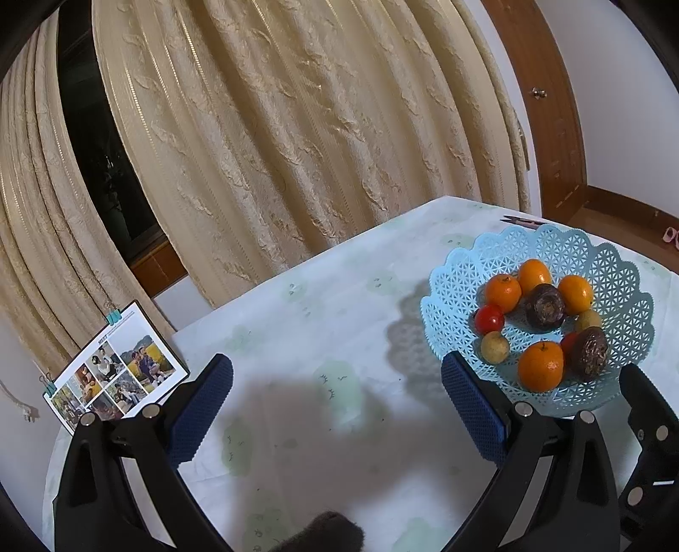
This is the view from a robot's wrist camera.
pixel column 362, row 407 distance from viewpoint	0.205 meters
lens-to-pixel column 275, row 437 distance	0.207 meters
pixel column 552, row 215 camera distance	1.198 meters
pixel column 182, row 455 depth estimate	0.058 meters
